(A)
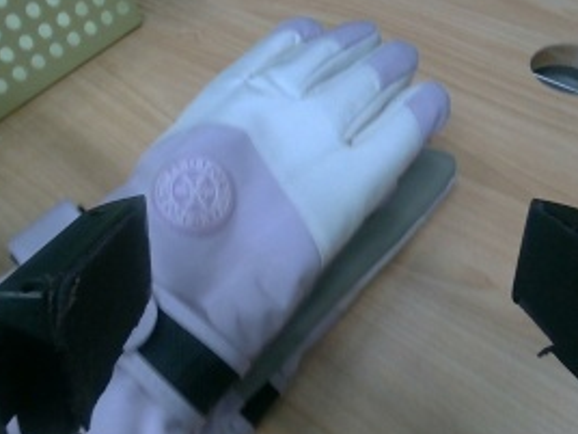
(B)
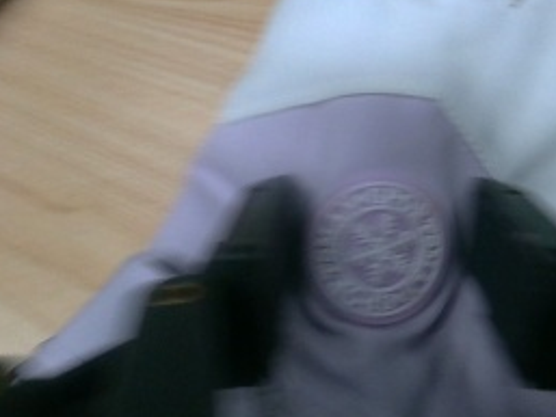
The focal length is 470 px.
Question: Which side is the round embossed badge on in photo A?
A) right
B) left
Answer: B

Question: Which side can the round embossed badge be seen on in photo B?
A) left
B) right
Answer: B

